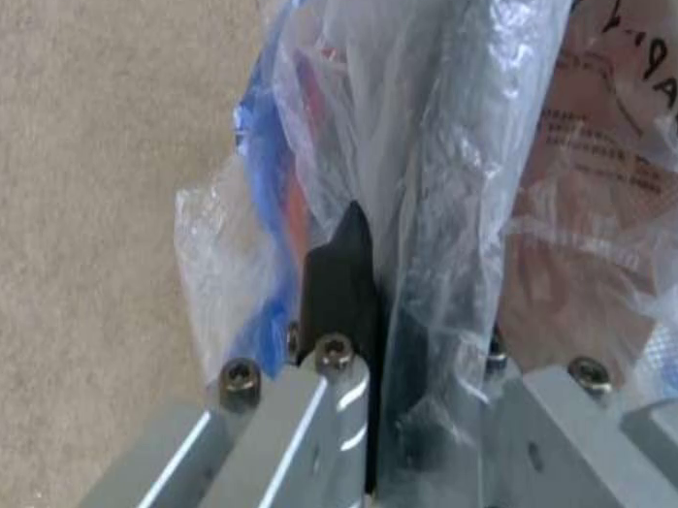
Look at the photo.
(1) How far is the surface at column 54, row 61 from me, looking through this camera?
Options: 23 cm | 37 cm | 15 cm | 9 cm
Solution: 37 cm
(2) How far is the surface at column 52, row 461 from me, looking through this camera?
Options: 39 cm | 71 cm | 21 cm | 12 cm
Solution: 39 cm
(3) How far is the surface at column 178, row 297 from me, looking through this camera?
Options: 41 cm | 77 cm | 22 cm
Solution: 41 cm
